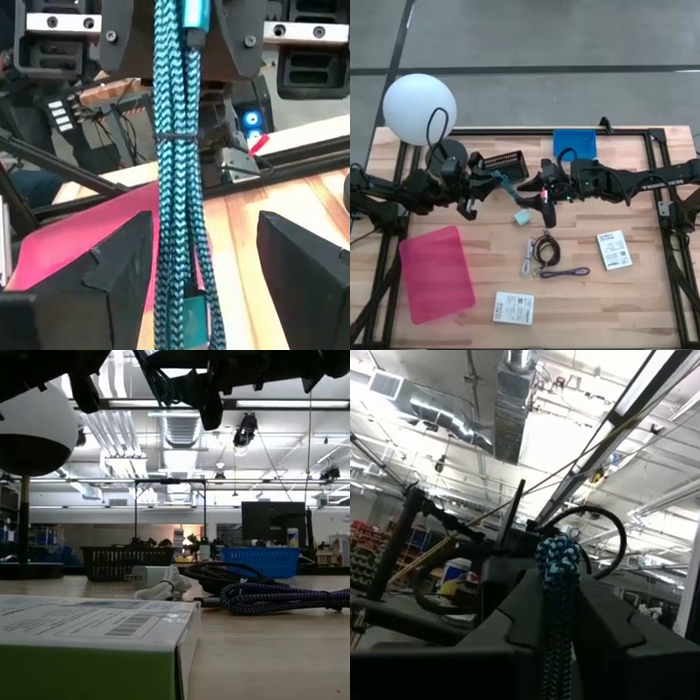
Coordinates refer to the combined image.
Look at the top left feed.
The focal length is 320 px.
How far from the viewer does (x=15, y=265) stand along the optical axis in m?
0.554

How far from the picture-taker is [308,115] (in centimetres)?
232.6

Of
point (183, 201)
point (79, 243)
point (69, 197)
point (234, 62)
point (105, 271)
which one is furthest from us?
point (69, 197)

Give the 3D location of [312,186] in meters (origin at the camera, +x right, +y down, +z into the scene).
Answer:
(0.222, 0.020, 0.509)

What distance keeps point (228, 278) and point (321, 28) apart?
1.061 ft

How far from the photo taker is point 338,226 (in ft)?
1.395

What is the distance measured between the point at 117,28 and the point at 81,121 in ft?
5.291

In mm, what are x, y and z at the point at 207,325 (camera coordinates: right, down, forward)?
(11, 50, 106)

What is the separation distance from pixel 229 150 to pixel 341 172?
191 millimetres

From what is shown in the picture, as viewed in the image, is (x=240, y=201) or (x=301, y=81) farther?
(x=240, y=201)

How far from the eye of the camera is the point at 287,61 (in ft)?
0.560

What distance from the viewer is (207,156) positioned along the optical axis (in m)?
0.533

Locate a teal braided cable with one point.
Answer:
(178, 194)

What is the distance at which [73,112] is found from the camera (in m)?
1.642

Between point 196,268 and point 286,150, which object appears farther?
point 286,150

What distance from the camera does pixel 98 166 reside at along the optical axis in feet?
5.913

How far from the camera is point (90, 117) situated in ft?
5.488

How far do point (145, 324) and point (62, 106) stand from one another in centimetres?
144.7

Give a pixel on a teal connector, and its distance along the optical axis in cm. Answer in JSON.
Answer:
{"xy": [194, 15], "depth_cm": 9.9}
